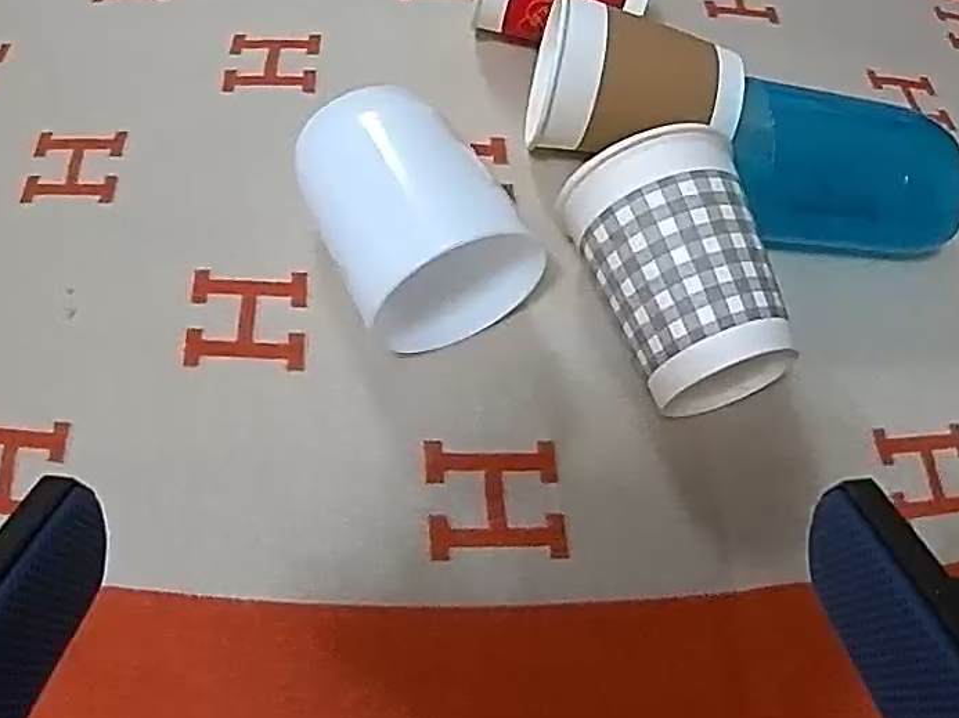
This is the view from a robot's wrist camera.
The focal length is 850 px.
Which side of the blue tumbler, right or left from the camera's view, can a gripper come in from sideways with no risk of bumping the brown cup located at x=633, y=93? Right
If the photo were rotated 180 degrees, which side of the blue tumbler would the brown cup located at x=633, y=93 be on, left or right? Right
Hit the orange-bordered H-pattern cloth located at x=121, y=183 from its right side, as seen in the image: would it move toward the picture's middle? No
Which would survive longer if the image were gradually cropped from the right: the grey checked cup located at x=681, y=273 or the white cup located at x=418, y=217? The white cup
